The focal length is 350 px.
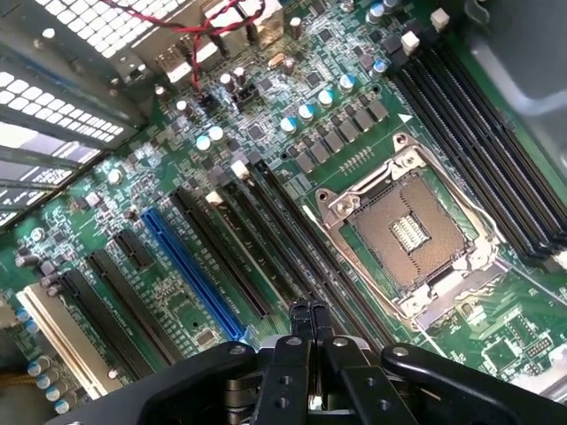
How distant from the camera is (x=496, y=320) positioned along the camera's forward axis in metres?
0.204

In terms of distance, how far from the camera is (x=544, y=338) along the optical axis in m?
0.203

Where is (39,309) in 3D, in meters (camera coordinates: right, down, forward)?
(-0.136, 0.052, 0.193)

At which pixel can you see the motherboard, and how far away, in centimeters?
[267,177], 20.0 centimeters

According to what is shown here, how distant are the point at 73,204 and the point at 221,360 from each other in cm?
16.1

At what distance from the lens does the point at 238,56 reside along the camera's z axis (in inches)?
8.00

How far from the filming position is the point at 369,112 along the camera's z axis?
7.83 inches

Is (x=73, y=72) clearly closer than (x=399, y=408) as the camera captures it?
No

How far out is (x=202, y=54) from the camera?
0.620ft

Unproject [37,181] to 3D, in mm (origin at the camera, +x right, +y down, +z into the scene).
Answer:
(-132, -19, 186)

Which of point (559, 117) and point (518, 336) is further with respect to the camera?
point (518, 336)

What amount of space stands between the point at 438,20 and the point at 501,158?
0.085 m

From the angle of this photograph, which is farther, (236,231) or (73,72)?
(236,231)

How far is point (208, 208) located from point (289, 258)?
5.6 centimetres

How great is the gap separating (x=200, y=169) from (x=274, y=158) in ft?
0.144

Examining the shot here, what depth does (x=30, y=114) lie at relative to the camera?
0.442 ft

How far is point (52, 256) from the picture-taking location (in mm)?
208

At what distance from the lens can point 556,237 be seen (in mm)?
196
